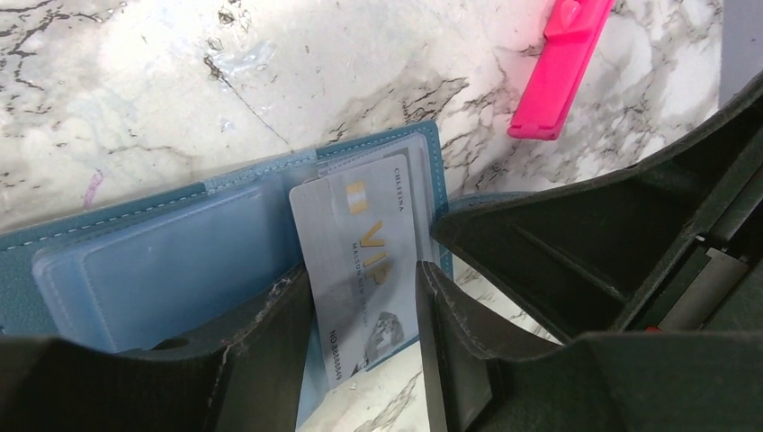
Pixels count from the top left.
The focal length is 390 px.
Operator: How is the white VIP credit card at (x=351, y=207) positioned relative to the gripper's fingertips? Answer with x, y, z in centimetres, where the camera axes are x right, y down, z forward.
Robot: (-0.6, -2.4, -0.1)
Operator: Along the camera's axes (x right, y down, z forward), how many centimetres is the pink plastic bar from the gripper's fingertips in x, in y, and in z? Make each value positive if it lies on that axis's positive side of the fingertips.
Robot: (8.6, -8.0, 4.5)
